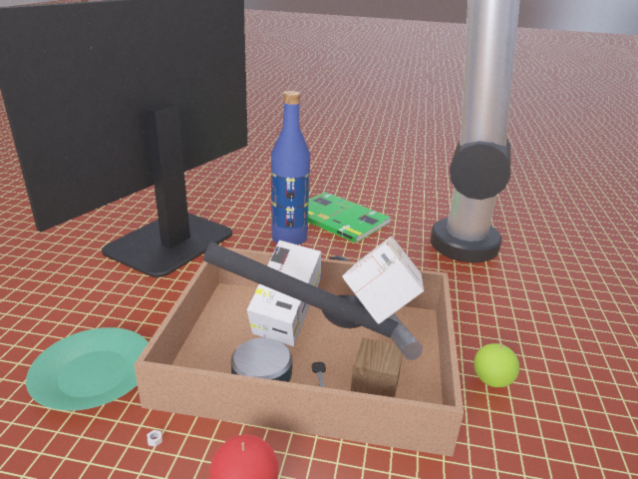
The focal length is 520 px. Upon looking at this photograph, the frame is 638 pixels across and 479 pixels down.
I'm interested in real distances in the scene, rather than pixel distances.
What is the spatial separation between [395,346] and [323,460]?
178 millimetres

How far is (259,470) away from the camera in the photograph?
0.532 meters

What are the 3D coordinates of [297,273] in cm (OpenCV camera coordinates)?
(-3.1, 4.9, 73.4)

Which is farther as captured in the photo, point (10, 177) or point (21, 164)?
point (10, 177)

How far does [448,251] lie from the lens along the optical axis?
1.032 m

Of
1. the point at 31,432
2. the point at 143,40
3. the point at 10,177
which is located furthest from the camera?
the point at 10,177

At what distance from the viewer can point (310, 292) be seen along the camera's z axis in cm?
65.7

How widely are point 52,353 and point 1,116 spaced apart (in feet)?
4.384

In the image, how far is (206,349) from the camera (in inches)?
30.34

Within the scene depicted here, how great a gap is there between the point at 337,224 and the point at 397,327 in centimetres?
44.8

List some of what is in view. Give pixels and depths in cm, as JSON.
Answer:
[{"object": "book", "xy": [344, 217], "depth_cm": 115.2}, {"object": "can", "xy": [262, 359], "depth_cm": 70.7}, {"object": "cube", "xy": [376, 368], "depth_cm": 66.8}, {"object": "box", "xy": [385, 279], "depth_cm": 65.0}]

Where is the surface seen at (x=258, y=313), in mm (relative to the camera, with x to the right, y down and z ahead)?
(-82, 101, 698)

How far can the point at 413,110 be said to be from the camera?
6.599ft

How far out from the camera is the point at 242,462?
532 millimetres

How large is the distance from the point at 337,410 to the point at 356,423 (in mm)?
30

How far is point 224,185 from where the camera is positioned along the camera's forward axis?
1.309 metres

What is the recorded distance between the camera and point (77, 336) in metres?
0.763

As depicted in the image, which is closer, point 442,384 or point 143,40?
point 442,384
